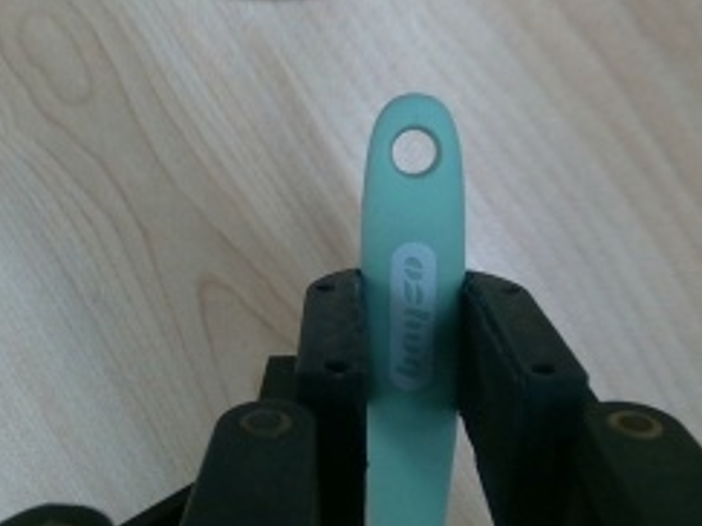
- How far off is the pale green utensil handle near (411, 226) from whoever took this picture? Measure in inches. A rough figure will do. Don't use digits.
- four inches
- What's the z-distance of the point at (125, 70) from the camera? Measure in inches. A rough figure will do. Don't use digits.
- six inches
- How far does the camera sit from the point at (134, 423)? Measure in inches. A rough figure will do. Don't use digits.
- six inches
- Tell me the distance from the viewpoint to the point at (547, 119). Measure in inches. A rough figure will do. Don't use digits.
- six inches
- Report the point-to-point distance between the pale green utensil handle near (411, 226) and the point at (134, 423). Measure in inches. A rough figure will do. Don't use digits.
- four inches
